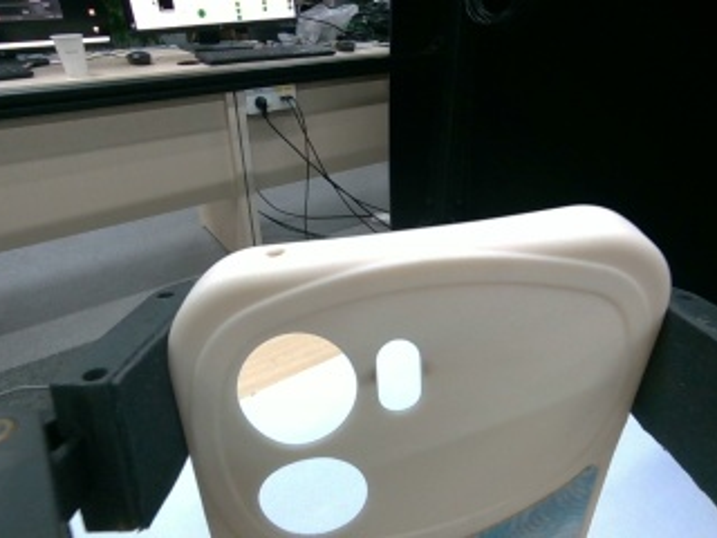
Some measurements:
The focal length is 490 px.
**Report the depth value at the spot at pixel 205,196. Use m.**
around 1.64 metres

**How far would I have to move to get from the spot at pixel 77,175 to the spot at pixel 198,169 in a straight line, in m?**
around 0.34 metres

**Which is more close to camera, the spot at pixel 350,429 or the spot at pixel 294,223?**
the spot at pixel 350,429

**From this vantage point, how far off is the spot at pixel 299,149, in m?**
around 1.71 metres

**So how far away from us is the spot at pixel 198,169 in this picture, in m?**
around 1.58 metres

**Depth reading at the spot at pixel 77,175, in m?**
around 1.40 metres

